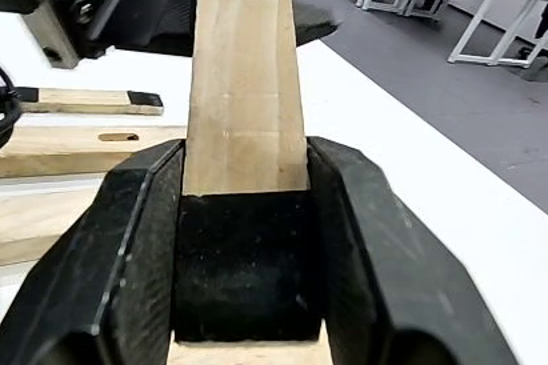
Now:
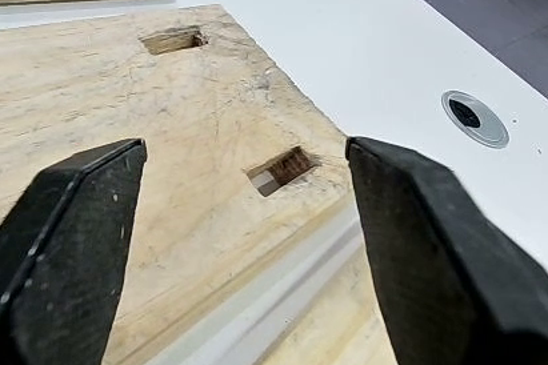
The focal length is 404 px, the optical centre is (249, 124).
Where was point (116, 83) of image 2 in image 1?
[225, 351]
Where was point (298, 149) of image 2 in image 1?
out of view
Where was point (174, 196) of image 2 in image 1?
out of view
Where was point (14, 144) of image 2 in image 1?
out of view
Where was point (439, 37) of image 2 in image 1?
out of view
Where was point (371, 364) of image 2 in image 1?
out of view
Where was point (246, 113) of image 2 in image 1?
out of view
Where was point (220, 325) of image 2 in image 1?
out of view
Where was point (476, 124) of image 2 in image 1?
out of view
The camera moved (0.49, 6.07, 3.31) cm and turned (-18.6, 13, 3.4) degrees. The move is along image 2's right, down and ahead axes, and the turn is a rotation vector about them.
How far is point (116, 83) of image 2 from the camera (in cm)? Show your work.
Same point in image 1: (225, 351)
Lens distortion: small
Without the rotation = (225, 351) rotated by (18.6, -13, -3.4) degrees = (147, 208)
Parallax in y = 208 - 83 = 125 px
Pixels from centre = 208 - 124 = 84 px
Depth = (focal length × move down - pixels from centre × move ahead) / parallax = (404 × 6.07 - 84 × 3.31) / 125 = (2452.28 - 278.04) / 125 = 2174.24 / 125 = 17.4 cm
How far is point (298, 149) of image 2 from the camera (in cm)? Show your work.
Same point in image 1: out of view, so can't triangulate
Depth by eye ≈ 18.8 cm
